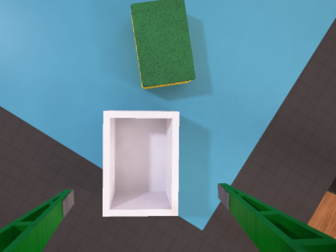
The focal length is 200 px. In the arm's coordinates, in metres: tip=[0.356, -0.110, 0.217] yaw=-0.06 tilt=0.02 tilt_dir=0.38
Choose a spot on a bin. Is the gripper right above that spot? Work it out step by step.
Bin: at (140, 163)
Where the gripper would land: (143, 152)
Error right in the picture ≈ -0.004 m
Error up in the picture ≈ -0.013 m
Picture right, in the arm's axes = (cos(yaw), sin(yaw)) = (cos(-0.06), sin(-0.06)) = (0.998, -0.060)
Picture up, in the arm's axes = (-sin(yaw), cos(yaw)) = (0.060, 0.998)
Move = error right × picture right + error up × picture up = -0.004 × (0.998, -0.060) + (-0.013) × (0.060, 0.998) = (-0.005, -0.013) m
New position = tip + move = (0.356, -0.110) + (-0.005, -0.013) = (0.351, -0.123) m
Distance to move = √((-0.005)² + (-0.013)²) = 0.014 m
Lined up (within 0.02 m)? 0.014 < 0.02, so yes
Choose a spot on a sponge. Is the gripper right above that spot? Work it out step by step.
Sponge: at (163, 42)
Where the gripper would land: (143, 152)
Error right in the picture ≈ 0.027 m
Error up in the picture ≈ 0.133 m
Picture right, in the arm's axes = (cos(yaw), sin(yaw)) = (cos(-0.06), sin(-0.06)) = (0.998, -0.060)
Picture up, in the arm's axes = (-sin(yaw), cos(yaw)) = (0.060, 0.998)
Move = error right × picture right + error up × picture up = 0.027 × (0.998, -0.060) + 0.133 × (0.060, 0.998) = (0.035, 0.131) m
New position = tip + move = (0.356, -0.110) + (0.035, 0.131) = (0.391, 0.021) m
Distance to move = √(0.035² + 0.131²) = 0.136 m
Lined up (within 0.02 m)? 0.136 ≥ 0.02, so no
